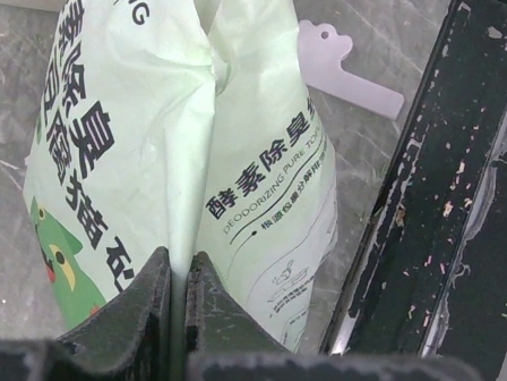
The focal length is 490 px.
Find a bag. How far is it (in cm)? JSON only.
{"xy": [181, 158], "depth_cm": 13.9}
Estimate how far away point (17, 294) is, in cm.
35.9
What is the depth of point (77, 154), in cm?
18.8
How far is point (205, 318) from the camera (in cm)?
9.1
